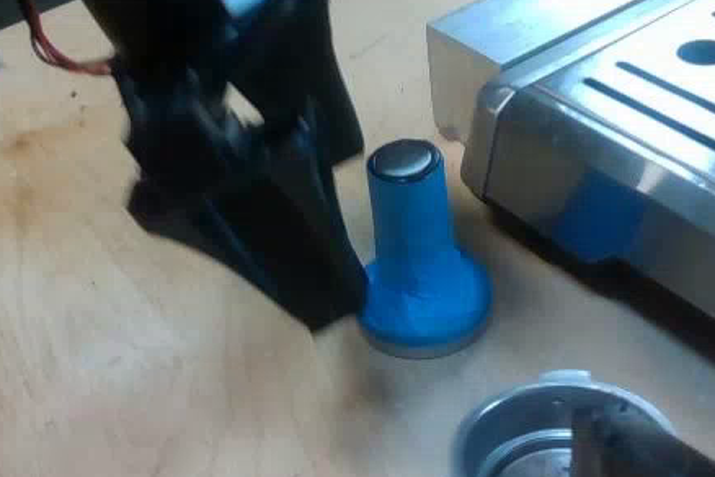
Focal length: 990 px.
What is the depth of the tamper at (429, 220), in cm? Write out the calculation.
True span ≈ 7.5 cm
Edges: (424, 357), (433, 143)
Apparent span = √((433 − 424)² + (357 − 143)²) = 214 px
Depth = focal length × true span / apparent span = 990 × 7.5 / 214 = 34.7 cm
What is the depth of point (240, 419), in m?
0.35
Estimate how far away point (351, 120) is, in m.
0.38
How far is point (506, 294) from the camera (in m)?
0.37
